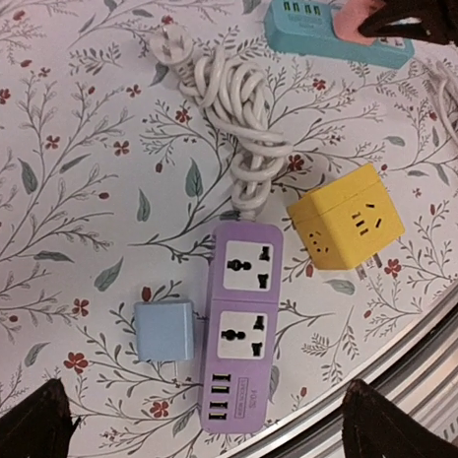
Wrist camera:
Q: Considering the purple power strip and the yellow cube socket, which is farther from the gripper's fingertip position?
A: the yellow cube socket
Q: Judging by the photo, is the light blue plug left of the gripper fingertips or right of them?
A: left
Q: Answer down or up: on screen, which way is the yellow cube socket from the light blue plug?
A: up
